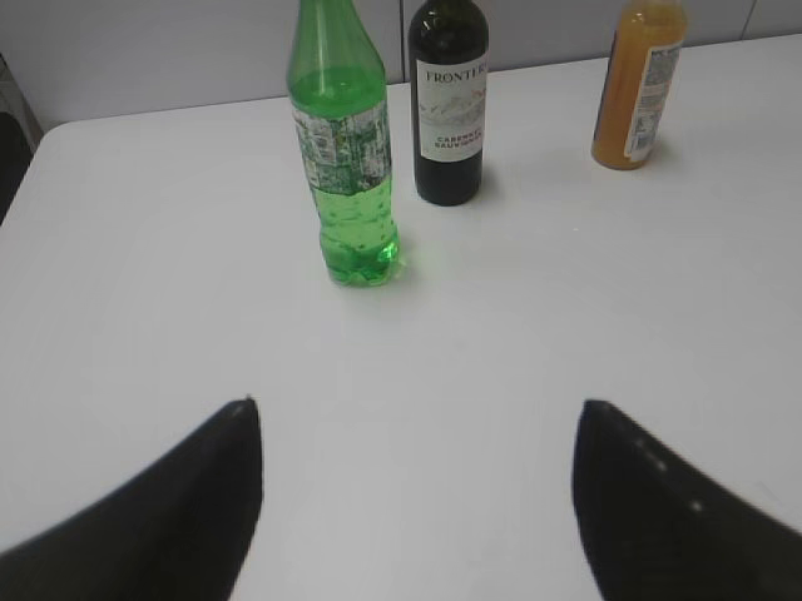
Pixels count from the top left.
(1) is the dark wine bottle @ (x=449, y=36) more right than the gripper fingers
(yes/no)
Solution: yes
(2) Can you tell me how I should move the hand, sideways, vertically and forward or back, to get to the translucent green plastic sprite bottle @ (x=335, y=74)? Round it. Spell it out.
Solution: five centimetres left, six centimetres up, twenty-eight centimetres forward
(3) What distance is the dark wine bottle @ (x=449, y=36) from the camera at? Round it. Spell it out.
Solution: forty-four centimetres
